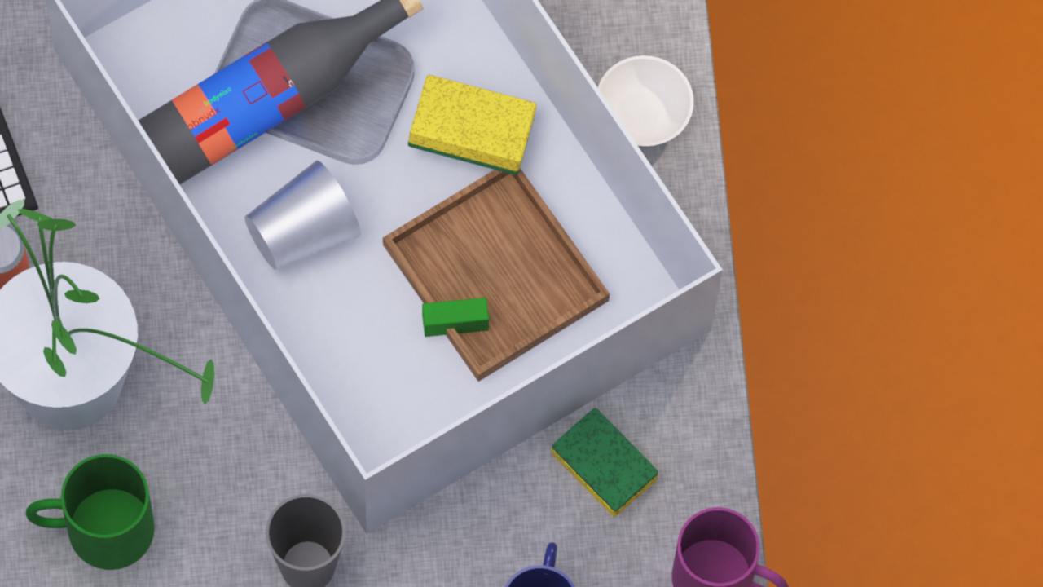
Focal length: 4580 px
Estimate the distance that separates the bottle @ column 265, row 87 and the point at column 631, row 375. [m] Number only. 0.46
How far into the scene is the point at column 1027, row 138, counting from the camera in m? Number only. 5.40
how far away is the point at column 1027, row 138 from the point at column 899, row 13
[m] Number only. 0.22
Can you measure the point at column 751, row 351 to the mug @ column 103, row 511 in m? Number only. 1.09
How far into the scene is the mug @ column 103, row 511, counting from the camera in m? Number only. 4.45
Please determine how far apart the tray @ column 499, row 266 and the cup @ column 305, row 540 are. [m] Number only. 0.34
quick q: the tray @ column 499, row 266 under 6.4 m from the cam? yep
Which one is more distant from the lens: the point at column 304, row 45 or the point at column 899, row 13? point at column 899, row 13
